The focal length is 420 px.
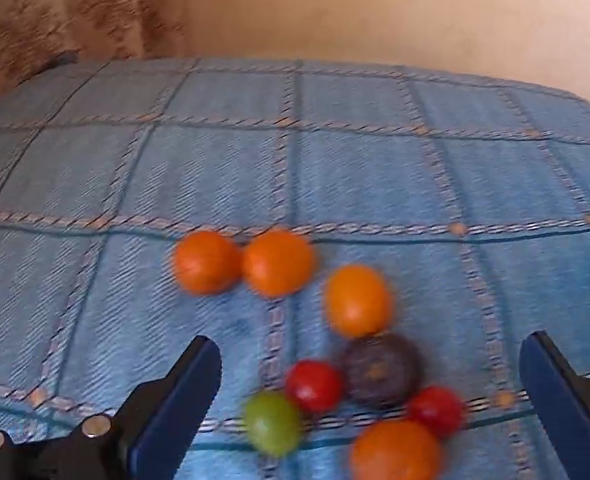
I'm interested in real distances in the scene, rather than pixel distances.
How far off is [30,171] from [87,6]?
17.47 inches

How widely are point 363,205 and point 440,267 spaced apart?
0.233 feet

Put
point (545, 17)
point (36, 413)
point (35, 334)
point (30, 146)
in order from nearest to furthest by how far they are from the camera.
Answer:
point (36, 413) → point (35, 334) → point (30, 146) → point (545, 17)

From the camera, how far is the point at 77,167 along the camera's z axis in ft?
0.99

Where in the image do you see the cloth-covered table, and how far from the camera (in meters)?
(105, 184), 0.291 meters

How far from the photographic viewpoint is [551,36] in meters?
0.88

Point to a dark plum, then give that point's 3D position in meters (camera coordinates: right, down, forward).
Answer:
[382, 370], at (0.039, 0.061, 0.185)

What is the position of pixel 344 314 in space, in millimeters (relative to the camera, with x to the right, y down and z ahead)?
(24, 37, 207)

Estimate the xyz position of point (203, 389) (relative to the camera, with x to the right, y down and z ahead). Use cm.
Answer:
(-2.4, 3.7, 9.9)

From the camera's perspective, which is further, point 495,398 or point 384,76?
point 384,76

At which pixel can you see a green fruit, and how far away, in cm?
[274, 422], 16.8 cm

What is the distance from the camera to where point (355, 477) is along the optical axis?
0.508ft

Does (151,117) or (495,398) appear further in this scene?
(151,117)

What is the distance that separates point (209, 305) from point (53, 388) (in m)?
0.10

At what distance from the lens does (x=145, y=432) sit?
73 millimetres

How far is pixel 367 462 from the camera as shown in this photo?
0.497 ft

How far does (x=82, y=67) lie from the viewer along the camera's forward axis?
448mm

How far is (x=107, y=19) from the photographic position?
1.940 ft

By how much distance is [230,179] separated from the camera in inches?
11.92

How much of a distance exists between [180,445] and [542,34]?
1.22 meters
